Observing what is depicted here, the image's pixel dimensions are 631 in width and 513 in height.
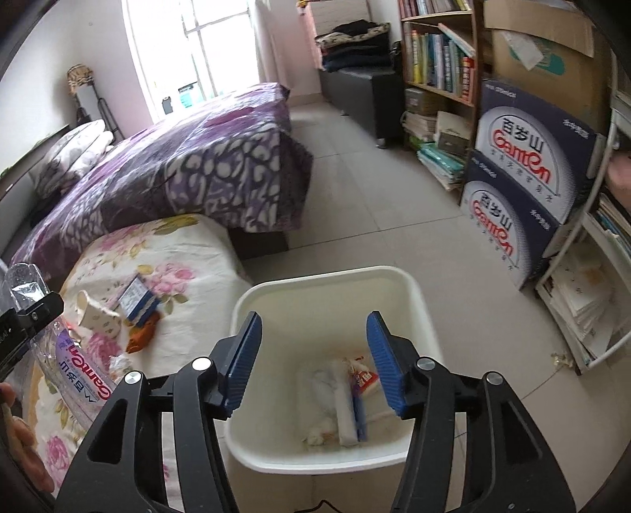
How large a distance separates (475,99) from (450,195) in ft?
1.271

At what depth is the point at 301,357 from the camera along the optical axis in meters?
0.407

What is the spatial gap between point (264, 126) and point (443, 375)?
0.585m

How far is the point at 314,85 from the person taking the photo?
6.355 ft

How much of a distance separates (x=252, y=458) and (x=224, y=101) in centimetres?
143.4

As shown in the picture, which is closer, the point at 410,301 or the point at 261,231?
the point at 410,301

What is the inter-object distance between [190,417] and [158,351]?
279 mm

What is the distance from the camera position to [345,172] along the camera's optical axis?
0.978 m

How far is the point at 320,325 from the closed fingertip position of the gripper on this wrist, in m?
0.220

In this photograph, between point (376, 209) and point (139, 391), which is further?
point (376, 209)

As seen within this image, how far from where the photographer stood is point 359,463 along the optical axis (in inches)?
6.01

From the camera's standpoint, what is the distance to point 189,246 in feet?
1.310

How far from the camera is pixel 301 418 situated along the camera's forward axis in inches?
14.82

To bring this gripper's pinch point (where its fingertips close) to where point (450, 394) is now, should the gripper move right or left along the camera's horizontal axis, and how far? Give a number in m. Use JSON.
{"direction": "right", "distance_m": 0.040}

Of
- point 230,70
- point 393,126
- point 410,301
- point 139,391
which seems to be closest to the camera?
point 139,391

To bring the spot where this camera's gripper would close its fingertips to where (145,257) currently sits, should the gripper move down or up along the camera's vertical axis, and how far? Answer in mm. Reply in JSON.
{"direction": "up", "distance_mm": 38}

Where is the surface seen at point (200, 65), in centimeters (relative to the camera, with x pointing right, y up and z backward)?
(-113.7, 190.6, -163.7)

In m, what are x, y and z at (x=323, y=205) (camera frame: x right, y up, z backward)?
(0.026, 0.185, -0.839)

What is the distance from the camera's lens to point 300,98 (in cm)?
198.5

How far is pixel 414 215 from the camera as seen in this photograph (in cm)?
73.7

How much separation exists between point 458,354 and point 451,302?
135mm

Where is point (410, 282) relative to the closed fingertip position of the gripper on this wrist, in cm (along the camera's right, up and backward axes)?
(11.0, 0.7, -14.1)

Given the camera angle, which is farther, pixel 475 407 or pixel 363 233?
pixel 363 233

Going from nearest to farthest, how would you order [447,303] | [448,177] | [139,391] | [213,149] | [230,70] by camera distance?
[139,391] → [213,149] → [447,303] → [448,177] → [230,70]

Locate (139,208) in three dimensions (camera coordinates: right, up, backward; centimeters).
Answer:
(-44.0, 12.3, -48.4)

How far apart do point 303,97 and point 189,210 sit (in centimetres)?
207.5

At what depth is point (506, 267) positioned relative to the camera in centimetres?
52.7
